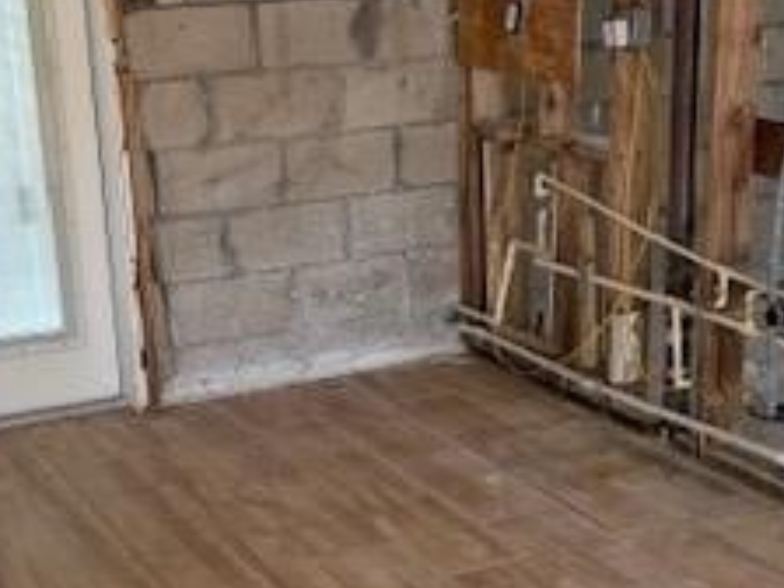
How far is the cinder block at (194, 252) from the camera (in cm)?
476.2
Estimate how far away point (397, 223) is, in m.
5.086
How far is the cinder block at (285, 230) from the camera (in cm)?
490.6
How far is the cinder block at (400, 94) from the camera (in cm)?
494.9
